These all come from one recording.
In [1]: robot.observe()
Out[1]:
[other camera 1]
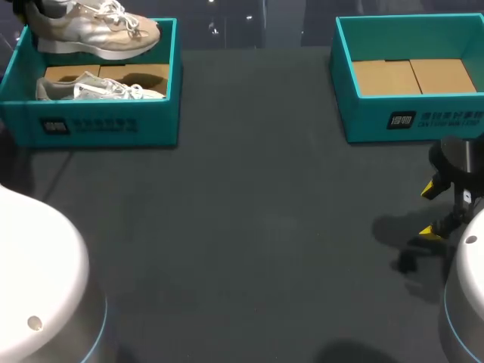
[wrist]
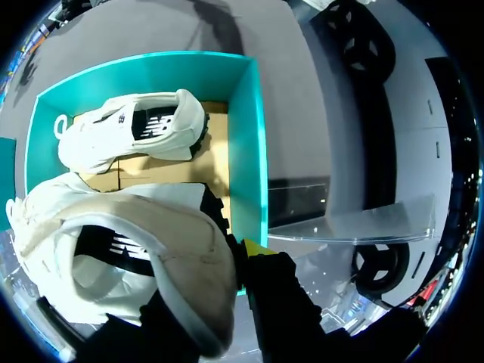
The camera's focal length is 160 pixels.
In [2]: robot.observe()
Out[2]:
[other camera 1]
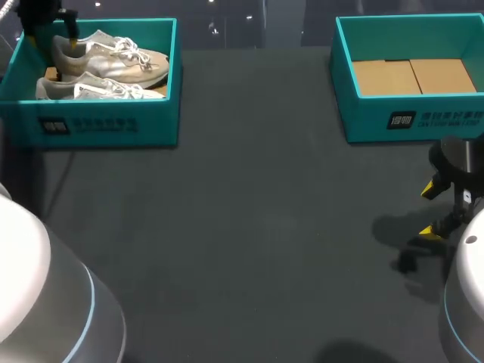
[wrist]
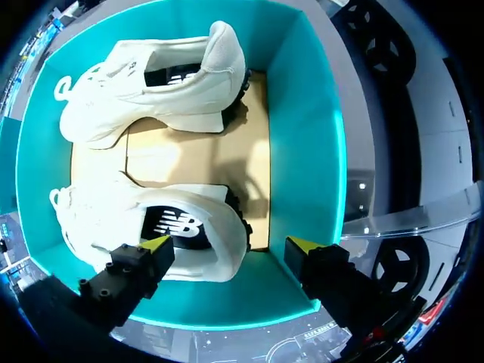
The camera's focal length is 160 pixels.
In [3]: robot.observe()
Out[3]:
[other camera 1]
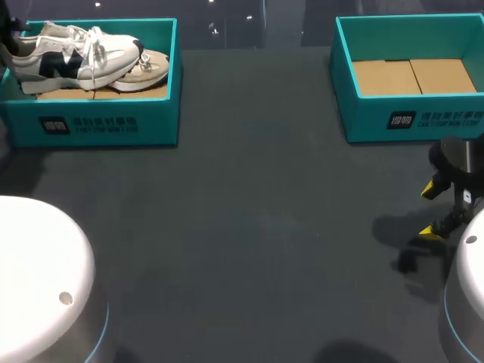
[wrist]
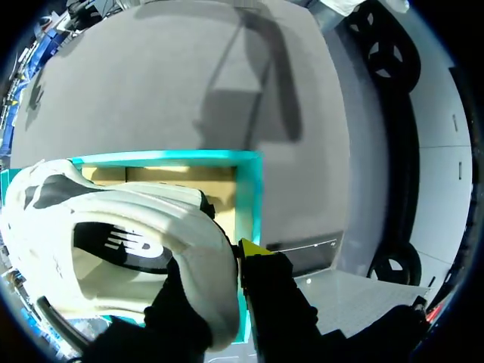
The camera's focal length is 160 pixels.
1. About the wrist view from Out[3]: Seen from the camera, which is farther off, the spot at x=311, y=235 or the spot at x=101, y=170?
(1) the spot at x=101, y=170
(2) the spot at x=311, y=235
2
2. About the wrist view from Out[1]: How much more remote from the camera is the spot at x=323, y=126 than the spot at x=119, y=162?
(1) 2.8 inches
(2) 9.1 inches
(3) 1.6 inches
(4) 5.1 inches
4
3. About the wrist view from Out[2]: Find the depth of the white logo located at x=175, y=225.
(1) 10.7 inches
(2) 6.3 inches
2
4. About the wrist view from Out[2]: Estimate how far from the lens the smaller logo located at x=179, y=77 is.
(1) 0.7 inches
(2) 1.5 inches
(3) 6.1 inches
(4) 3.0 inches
3
